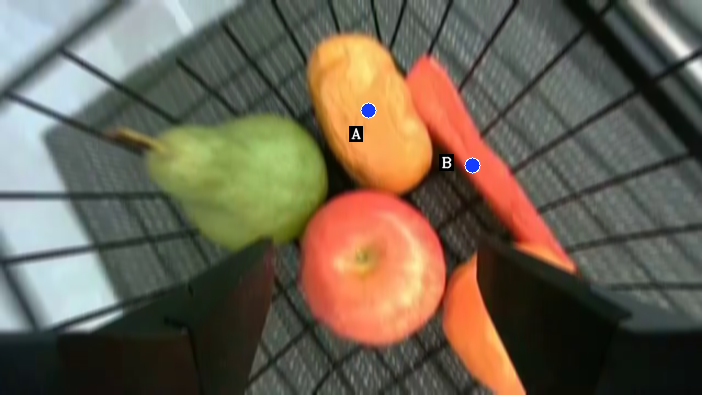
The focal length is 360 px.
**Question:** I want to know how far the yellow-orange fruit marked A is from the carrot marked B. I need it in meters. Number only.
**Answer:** 0.066

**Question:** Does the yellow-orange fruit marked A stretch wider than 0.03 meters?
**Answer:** Yes.

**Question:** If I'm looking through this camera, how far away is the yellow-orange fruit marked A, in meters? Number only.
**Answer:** 0.173

